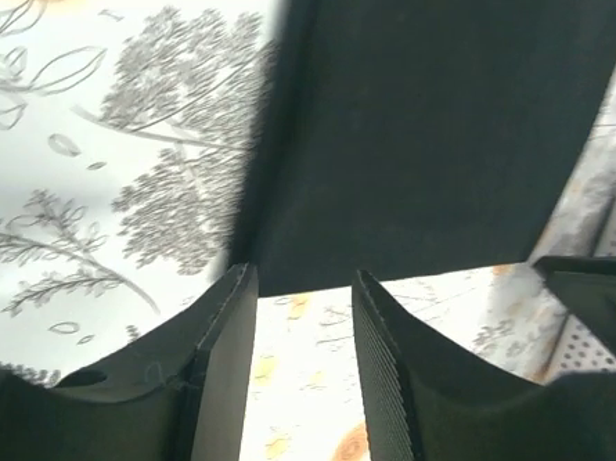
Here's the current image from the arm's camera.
lateral correction for the black cloth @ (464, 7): Right by 3 inches
the black cloth forward distance from tips along the tool axis: 5 inches
